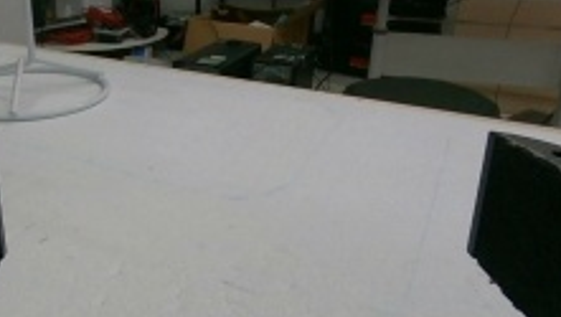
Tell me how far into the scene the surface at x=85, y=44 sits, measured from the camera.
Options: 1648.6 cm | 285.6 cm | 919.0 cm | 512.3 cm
285.6 cm
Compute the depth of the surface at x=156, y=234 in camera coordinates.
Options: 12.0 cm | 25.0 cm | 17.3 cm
25.0 cm
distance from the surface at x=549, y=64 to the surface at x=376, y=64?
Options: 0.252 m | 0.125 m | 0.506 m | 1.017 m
0.506 m
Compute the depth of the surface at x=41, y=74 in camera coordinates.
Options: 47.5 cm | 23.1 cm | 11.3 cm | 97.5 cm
47.5 cm
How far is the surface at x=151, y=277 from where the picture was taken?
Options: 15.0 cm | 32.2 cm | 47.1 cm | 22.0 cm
22.0 cm
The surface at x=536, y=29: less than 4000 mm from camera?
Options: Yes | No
Yes
